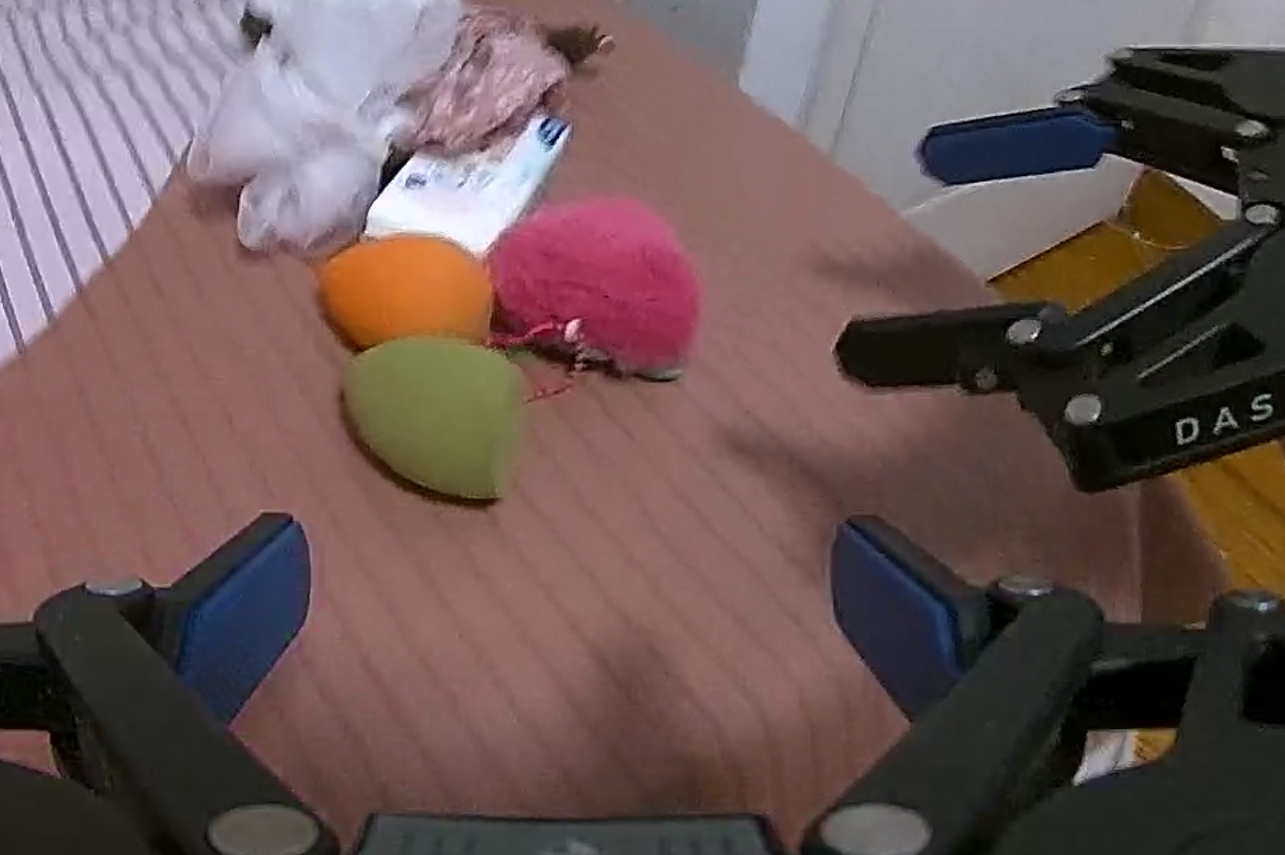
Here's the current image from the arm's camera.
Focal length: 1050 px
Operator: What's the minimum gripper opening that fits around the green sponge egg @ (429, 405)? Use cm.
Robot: The breadth of the green sponge egg @ (429, 405) is about 4.8cm.
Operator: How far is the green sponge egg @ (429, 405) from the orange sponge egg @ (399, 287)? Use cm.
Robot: The direct distance between the green sponge egg @ (429, 405) and the orange sponge egg @ (399, 287) works out to 4.5cm.
